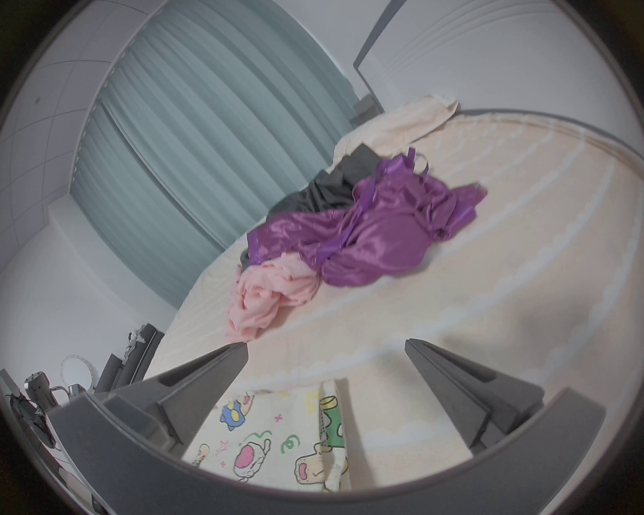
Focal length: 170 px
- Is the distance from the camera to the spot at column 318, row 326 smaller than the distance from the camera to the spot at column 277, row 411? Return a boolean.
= false
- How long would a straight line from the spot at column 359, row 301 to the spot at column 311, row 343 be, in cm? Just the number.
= 7.9
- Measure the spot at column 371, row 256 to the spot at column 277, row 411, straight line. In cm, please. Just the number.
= 18.8
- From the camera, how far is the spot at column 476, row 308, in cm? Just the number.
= 11.6
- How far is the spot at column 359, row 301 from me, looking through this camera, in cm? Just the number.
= 20.5
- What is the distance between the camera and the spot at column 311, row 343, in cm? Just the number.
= 20.4
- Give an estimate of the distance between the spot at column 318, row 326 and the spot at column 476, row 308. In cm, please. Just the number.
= 17.7
